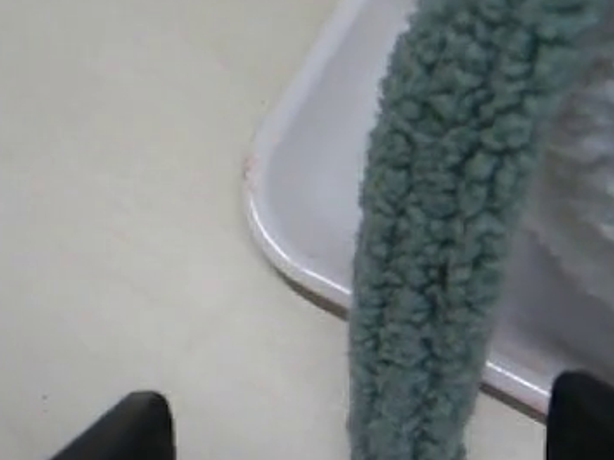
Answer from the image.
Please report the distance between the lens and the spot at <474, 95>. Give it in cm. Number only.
12.9

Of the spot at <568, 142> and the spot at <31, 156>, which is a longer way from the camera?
spot at <31, 156>

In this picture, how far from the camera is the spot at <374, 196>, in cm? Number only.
14.9

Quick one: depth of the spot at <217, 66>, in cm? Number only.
25.2

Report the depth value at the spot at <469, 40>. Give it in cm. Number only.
12.8

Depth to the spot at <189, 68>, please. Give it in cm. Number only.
25.3

